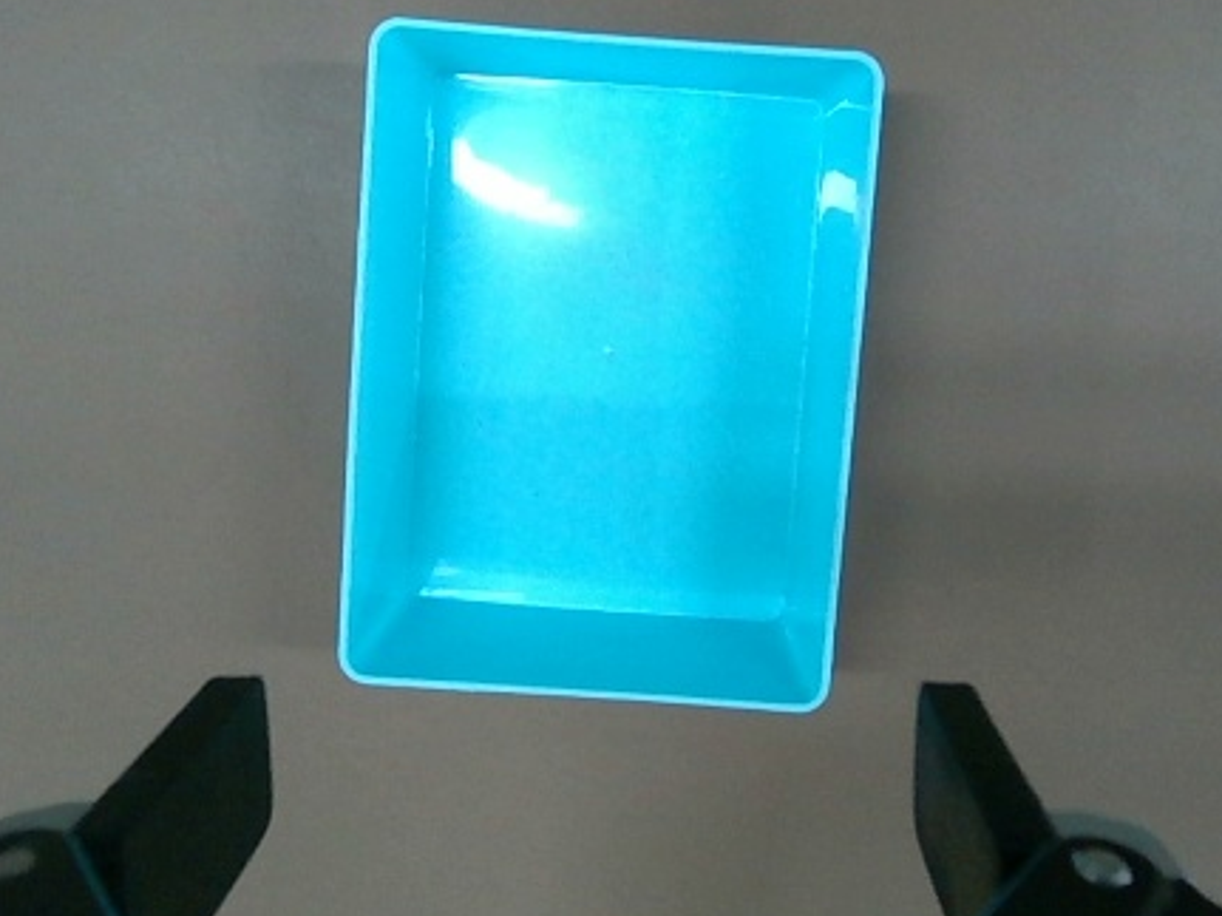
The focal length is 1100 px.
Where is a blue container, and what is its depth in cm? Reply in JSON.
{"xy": [611, 262], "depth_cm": 62.0}
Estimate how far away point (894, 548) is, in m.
0.631
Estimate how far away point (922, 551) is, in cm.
63.1
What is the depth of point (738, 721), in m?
0.638
